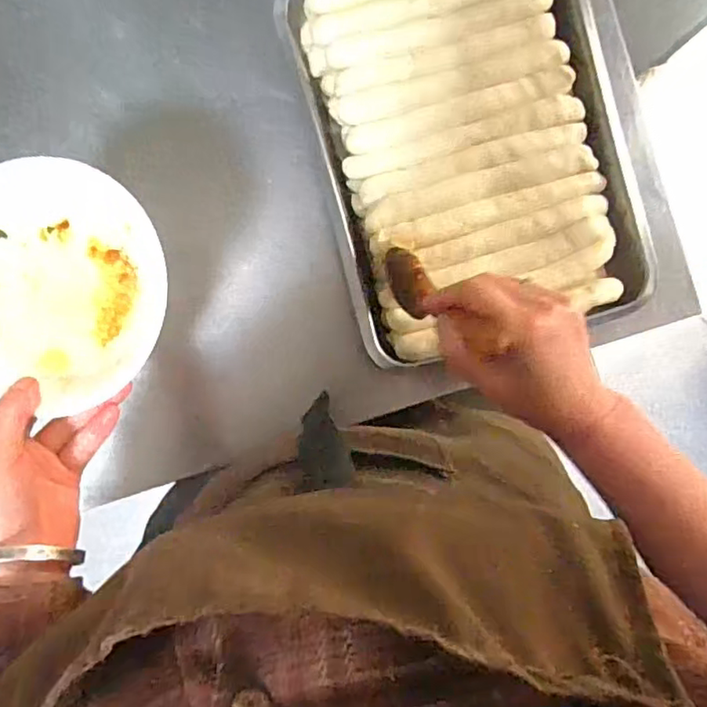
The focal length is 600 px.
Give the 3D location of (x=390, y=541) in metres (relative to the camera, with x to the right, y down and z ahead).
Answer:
(0.013, 0.064, 0.206)

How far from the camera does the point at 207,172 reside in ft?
1.732

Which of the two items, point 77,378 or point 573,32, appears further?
point 573,32

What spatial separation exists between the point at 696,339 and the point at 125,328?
1.341 meters

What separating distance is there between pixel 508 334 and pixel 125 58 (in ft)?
2.160

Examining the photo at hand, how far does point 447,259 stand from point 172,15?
1.561 ft

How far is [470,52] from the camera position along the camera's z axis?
0.493 meters

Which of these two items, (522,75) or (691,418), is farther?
(691,418)

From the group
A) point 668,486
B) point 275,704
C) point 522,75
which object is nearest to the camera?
point 275,704

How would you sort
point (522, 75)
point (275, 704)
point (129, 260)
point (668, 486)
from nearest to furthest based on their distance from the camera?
point (275, 704)
point (668, 486)
point (129, 260)
point (522, 75)

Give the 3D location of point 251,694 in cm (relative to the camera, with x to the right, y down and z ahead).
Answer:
(-2.8, 9.4, 16.9)

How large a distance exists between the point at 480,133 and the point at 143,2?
0.479 meters

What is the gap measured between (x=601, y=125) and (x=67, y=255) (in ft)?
1.411

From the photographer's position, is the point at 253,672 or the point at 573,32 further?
the point at 573,32

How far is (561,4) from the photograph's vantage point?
49.9cm

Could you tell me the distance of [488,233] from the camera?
0.502m

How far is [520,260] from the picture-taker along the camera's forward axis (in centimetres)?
50.1

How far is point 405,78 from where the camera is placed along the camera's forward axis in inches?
19.53

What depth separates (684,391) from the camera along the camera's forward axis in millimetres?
1363

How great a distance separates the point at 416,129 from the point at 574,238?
161mm

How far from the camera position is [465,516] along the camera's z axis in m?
0.229

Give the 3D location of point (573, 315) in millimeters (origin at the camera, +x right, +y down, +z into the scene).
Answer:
(128, -22, 347)

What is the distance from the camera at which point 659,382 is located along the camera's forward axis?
4.655 ft
